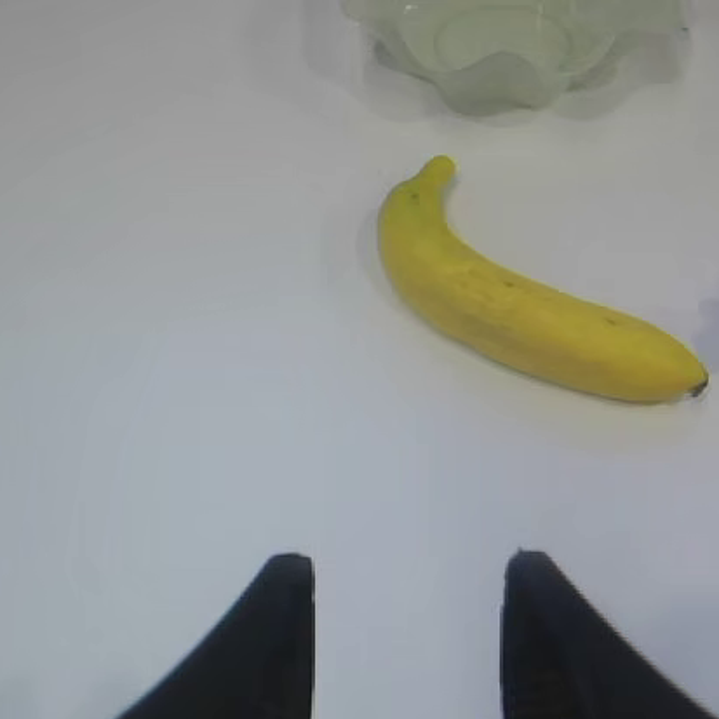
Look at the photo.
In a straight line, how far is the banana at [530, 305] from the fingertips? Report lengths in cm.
28.7 cm.
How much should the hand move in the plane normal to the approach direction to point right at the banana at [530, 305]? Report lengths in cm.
Right 5.8 cm, down 3.2 cm.
